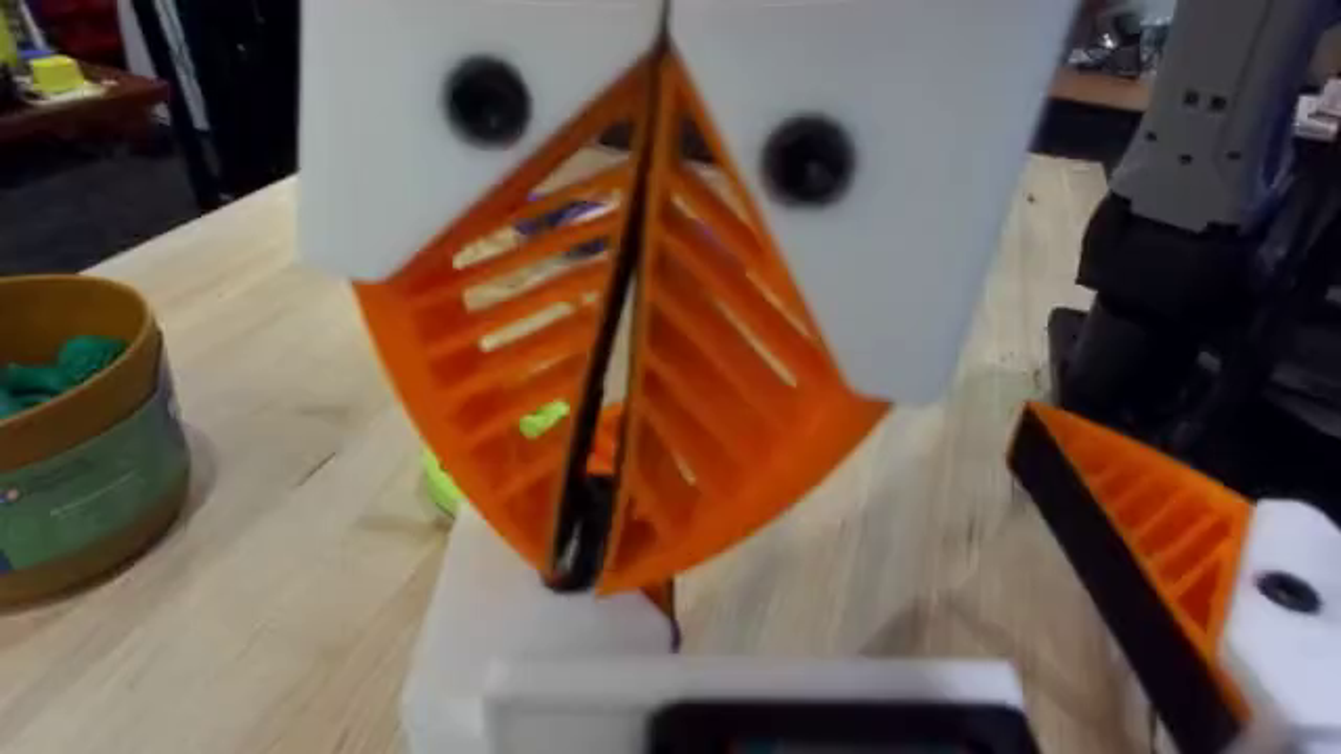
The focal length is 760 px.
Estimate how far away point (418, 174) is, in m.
0.115
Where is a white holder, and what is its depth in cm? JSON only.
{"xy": [1289, 627], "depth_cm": 13.2}
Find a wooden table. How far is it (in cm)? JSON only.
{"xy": [275, 608], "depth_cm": 33.8}
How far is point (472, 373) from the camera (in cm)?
14.0
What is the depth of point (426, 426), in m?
0.143
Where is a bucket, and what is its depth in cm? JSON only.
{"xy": [76, 472], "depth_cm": 31.2}
